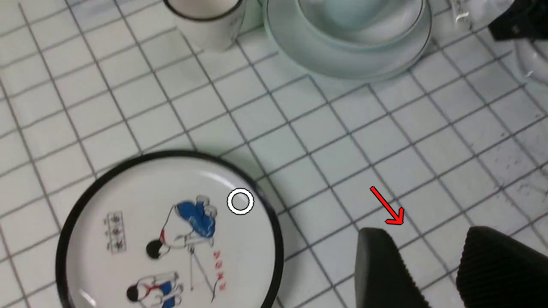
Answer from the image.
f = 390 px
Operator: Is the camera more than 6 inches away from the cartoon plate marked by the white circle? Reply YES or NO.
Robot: YES.
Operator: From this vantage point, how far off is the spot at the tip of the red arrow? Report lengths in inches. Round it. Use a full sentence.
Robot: Along the camera's viewing axis, the spot at the tip of the red arrow is 14 inches out.
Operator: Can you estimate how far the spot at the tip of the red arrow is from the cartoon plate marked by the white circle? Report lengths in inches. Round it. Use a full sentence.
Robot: The Euclidean distance from the cartoon plate marked by the white circle to the spot at the tip of the red arrow measures 6 inches.
